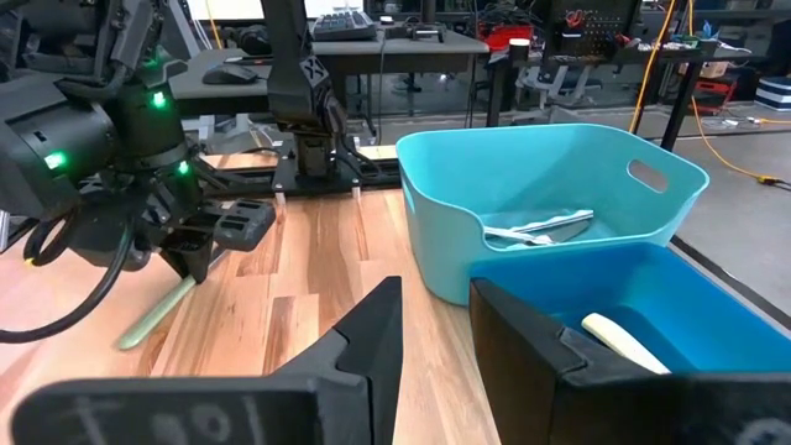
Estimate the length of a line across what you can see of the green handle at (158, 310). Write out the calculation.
Physical size ≈ 8.9 cm
Opposite edges: (121, 349), (192, 277)
Size in the image = sqrt((192 - 121)^2 + (349 - 277)^2) = 101 px
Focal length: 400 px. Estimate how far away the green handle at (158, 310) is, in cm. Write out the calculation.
Distance from the camera = focal length * physical size / size in the image = 400 * 8.9 / 101 = 35.2 cm
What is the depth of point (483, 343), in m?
0.09
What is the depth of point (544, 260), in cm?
34.3
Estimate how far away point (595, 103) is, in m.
3.40
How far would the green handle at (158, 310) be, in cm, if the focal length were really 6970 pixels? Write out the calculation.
Distance from the camera = focal length * physical size / size in the image = 6970 * 8.9 / 101 = 614.2 cm
